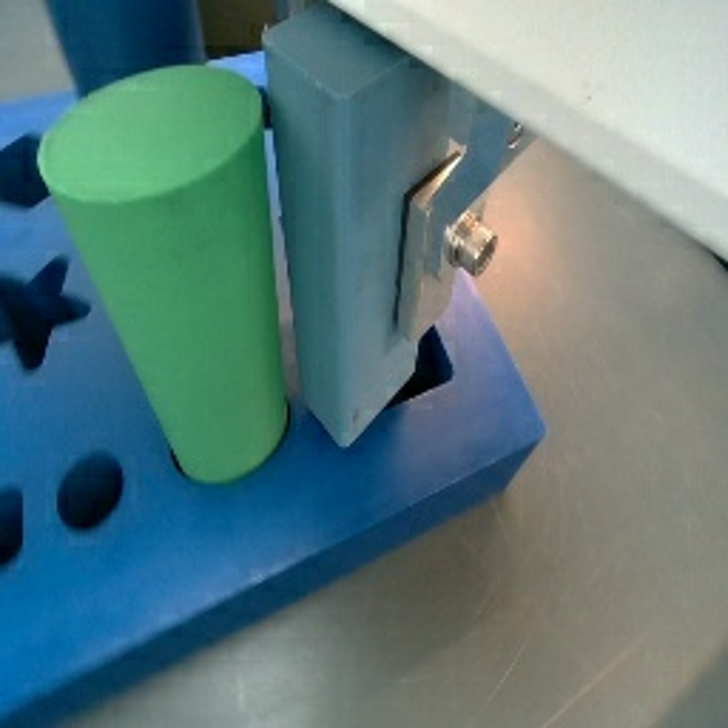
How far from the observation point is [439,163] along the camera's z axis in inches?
4.61

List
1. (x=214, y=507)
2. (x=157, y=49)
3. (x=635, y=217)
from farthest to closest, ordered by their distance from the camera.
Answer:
(x=635, y=217)
(x=214, y=507)
(x=157, y=49)

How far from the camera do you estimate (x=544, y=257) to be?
11.53 inches

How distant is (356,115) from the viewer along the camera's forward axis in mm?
90

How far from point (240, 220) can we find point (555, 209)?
282 millimetres

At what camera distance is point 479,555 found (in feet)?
0.69

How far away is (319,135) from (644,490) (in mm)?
226

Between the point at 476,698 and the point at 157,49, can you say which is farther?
the point at 476,698

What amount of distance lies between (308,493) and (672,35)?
0.14m

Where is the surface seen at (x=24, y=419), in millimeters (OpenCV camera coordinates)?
(-125, 15, 166)

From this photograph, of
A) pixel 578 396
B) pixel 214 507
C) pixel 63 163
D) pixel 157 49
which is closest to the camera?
pixel 63 163

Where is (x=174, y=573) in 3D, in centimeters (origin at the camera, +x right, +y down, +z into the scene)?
(-6.1, 5.2, 14.9)

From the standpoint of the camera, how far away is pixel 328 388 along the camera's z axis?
0.489 feet

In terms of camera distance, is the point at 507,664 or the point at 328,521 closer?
the point at 328,521

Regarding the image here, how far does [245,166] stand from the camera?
0.295 feet

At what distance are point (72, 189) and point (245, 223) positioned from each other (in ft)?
0.11

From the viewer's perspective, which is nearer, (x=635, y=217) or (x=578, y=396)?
(x=578, y=396)

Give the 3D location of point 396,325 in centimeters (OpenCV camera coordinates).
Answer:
(1.3, -1.0, 14.5)

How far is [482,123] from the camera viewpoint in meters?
0.10

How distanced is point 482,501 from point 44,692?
180 mm

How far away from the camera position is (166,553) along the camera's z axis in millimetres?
151

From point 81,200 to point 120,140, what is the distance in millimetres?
12

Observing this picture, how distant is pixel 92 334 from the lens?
0.18 meters
